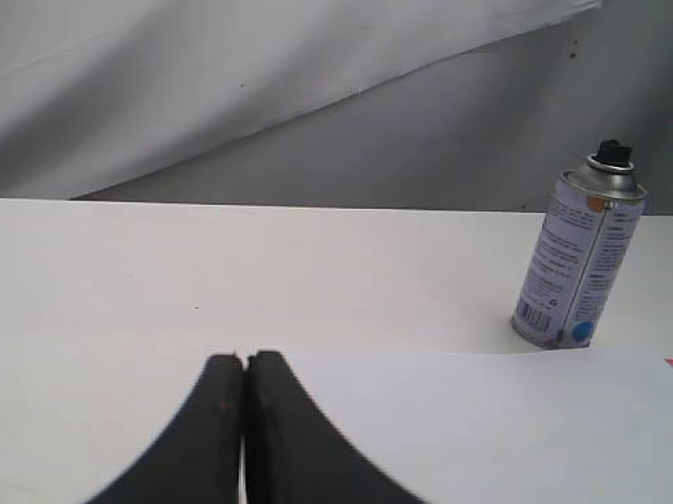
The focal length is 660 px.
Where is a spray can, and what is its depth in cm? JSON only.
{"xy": [581, 252], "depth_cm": 49.1}
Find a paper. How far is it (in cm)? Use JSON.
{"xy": [484, 442], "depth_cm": 42.5}
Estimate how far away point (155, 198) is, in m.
1.06
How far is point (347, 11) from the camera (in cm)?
97.7
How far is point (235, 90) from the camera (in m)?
0.99
